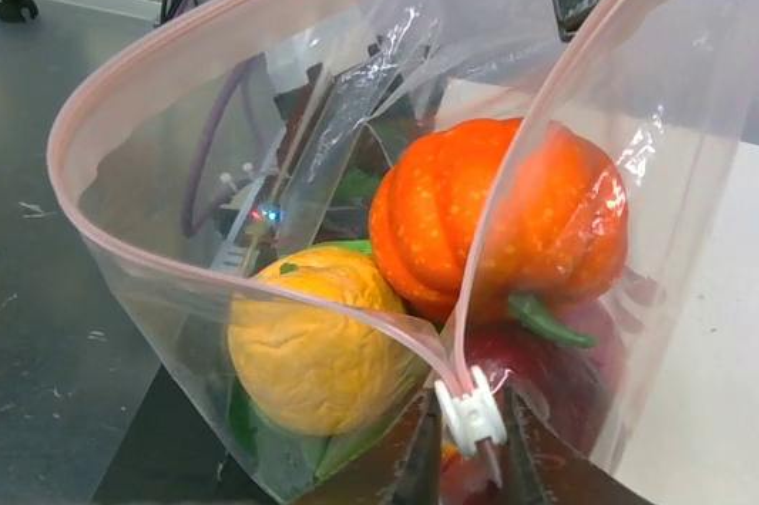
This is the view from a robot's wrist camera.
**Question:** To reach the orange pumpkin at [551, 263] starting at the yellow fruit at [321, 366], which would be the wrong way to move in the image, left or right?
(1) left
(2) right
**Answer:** 1

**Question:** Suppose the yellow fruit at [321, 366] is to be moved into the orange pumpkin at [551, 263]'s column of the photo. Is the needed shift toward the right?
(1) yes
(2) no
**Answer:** 1

